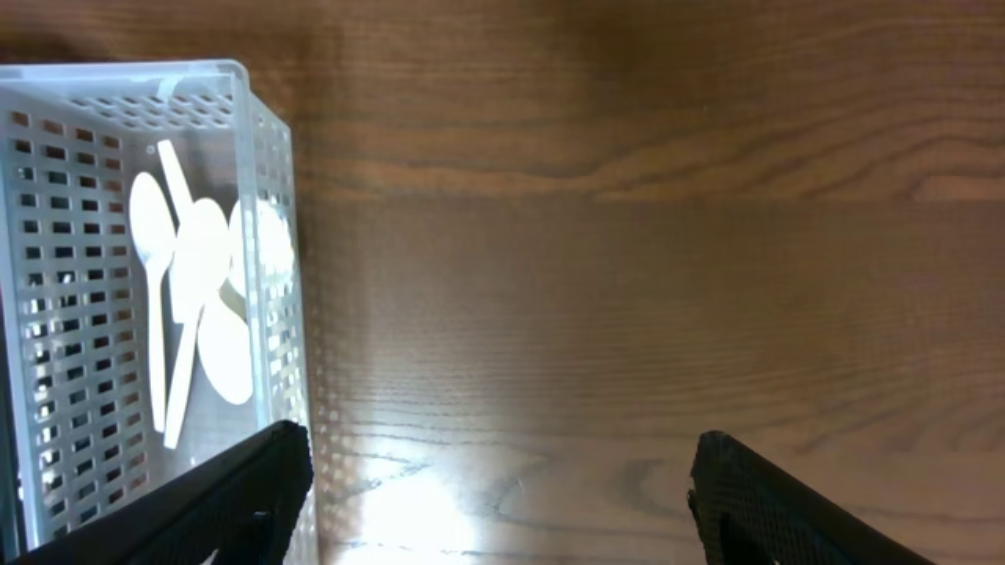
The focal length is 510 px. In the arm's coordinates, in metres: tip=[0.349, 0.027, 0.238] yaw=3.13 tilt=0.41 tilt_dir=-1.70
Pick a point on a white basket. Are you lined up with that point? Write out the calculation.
White basket: pixel (95, 314)
Spot straight below the gripper: (480, 322)
Offset right in the picture ≈ -0.227 m
Offset up in the picture ≈ 0.007 m
Picture right, in the arm's axes = (cos(yaw), sin(yaw)) = (cos(3.13), sin(3.13)) = (-1.000, 0.012)
Picture up, in the arm's axes = (-sin(yaw), cos(yaw)) = (-0.012, -1.000)
Move = offset right × picture right + offset up × picture up = -0.227 × (-1.000, 0.012) + 0.007 × (-0.012, -1.000) = (0.227, -0.010) m
Goal = tip + move = (0.349, 0.027) + (0.227, -0.010) = (0.576, 0.017) m
Distance to move = √(0.227² + (-0.010)²) = 0.227 m
Lined up (within 0.02 m)? 0.227 ≥ 0.02, so no
